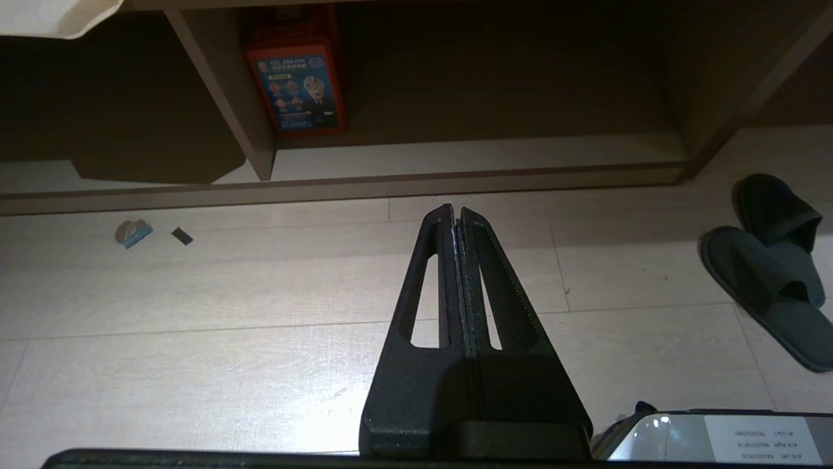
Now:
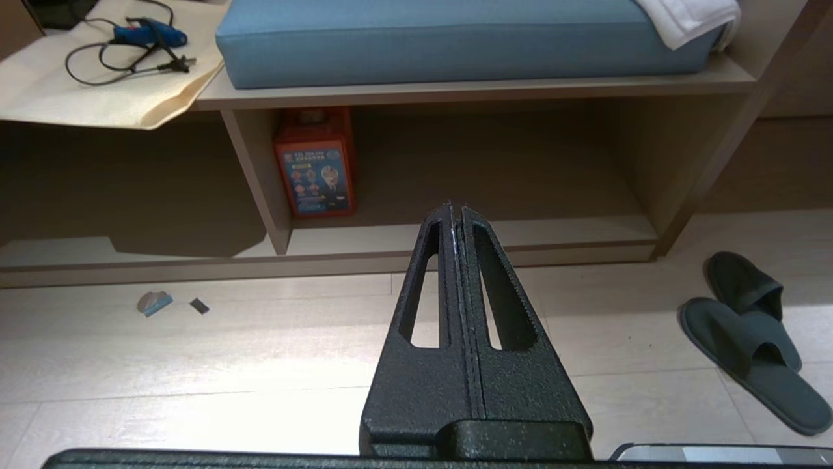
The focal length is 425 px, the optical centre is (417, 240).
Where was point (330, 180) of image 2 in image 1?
[315, 92]
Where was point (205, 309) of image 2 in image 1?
[189, 239]
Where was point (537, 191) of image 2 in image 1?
[555, 102]
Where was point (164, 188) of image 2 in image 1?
[126, 100]
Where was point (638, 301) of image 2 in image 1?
[657, 230]
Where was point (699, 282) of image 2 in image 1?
[726, 208]
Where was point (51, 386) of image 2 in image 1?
[36, 323]
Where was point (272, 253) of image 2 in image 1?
[255, 178]
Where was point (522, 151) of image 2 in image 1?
[539, 51]
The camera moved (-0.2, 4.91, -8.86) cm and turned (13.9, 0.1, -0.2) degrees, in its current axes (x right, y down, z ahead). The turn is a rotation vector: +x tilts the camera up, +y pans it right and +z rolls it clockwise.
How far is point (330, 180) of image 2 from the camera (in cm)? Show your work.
In image 1: (315, 92)
Lens distortion: small
Without the rotation = (315, 92) rotated by (-13.9, -0.1, 0.2) degrees = (320, 200)
Disparity in y = 200 - 180 = 20 px
Pixels from centre = 200 - 240 = -40 px
Depth = (focal length × move down - pixels from centre × move ahead) / disparity = (425 × 4.91 - (-40) × (-8.86)) / 20 = (2086.75 - 354.4) / 20 = 1732.35 / 20 = 86.6 cm
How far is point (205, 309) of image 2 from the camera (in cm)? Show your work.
In image 1: (189, 239)
Lens distortion: small
Without the rotation = (189, 239) rotated by (-13.9, -0.1, 0.2) degrees = (181, 343)
Disparity in y = 343 - 309 = 34 px
Pixels from centre = 343 - 240 = 103 px
Depth = (focal length × move down - pixels from centre × move ahead) / disparity = (425 × 4.91 - 103 × (-8.86)) / 34 = (2086.75 - (-912.58)) / 34 = 2999.33 / 34 = 88.2 cm
